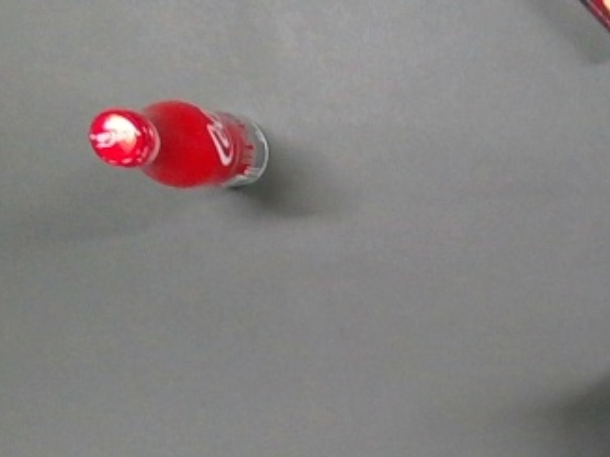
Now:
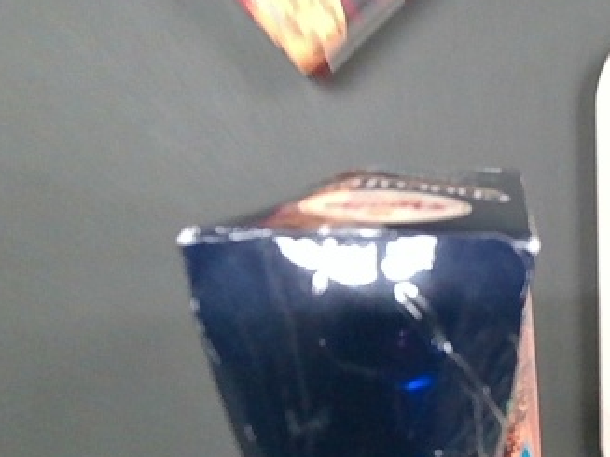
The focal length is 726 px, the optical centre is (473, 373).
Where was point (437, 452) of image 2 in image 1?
moved
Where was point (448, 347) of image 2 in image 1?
moved
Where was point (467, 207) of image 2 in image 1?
moved
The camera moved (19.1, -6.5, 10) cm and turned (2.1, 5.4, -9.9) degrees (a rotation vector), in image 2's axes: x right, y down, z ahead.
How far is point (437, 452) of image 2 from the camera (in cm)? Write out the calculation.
In image 1: it moved, so can't triangulate
Estimated depth ≈ 8.1 cm
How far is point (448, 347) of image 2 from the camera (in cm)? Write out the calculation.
In image 1: it moved, so can't triangulate
Estimated depth ≈ 7.6 cm
